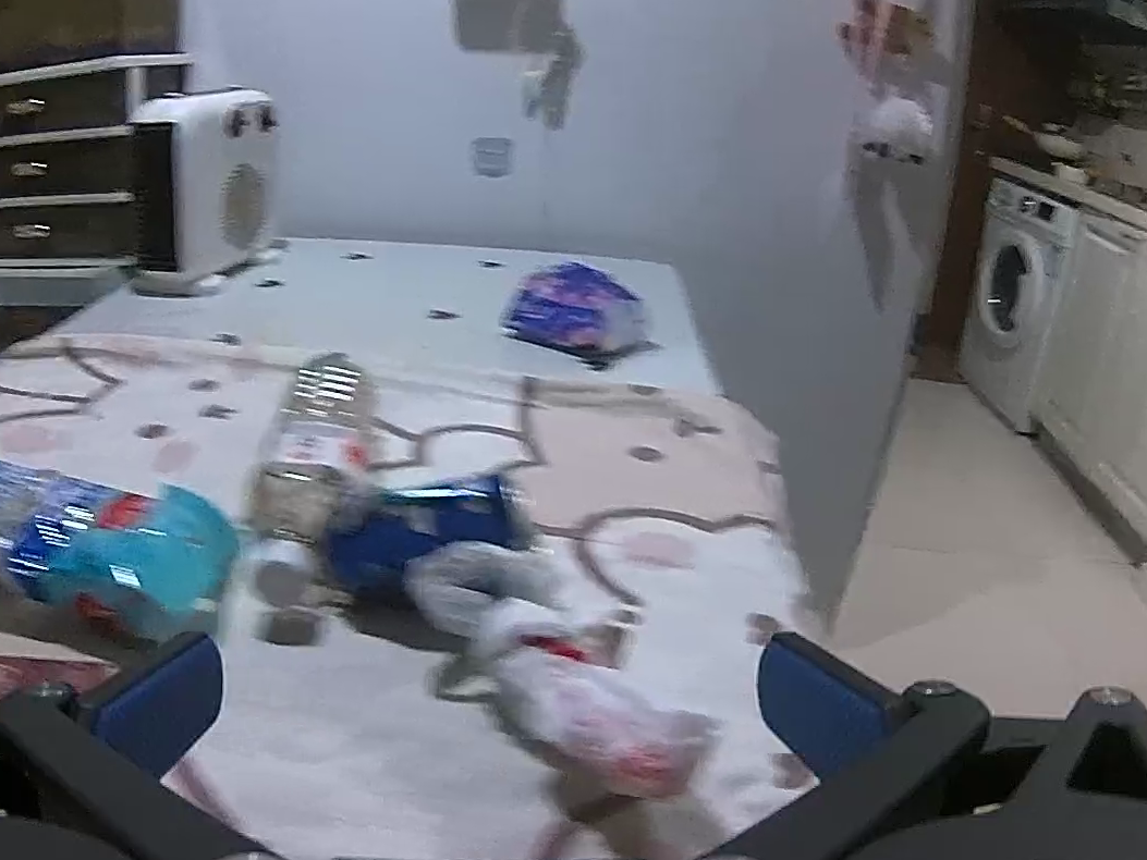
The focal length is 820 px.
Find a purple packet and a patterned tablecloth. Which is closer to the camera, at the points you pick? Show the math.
Purple packet: pixel (574, 310), depth ≈ 76.9 cm
Patterned tablecloth: pixel (710, 463), depth ≈ 58.0 cm
Depths: 58.0 < 76.9
Closer: patterned tablecloth
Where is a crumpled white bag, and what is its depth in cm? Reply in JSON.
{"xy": [580, 702], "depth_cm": 30.6}
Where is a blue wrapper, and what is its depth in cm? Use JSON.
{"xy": [422, 533], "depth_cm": 38.2}
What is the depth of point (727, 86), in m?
1.022
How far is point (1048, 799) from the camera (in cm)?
6.0
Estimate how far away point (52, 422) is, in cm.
59.4
